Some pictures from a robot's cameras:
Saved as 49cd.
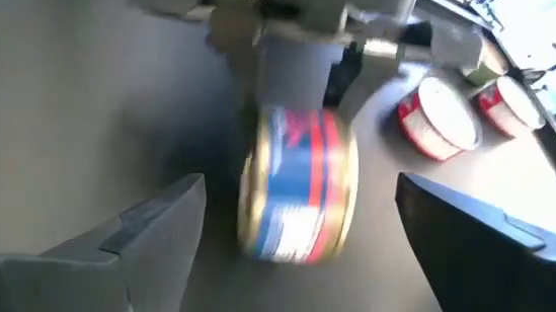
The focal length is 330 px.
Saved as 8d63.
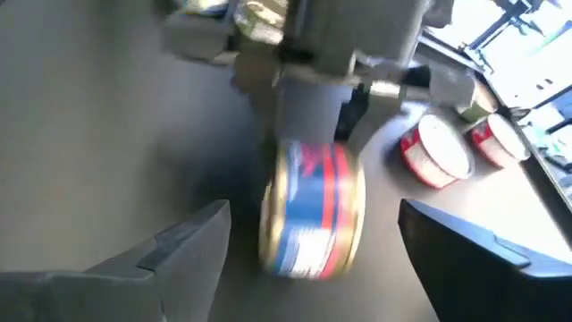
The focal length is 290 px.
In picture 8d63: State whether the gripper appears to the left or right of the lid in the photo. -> Left.
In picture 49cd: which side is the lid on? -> Right.
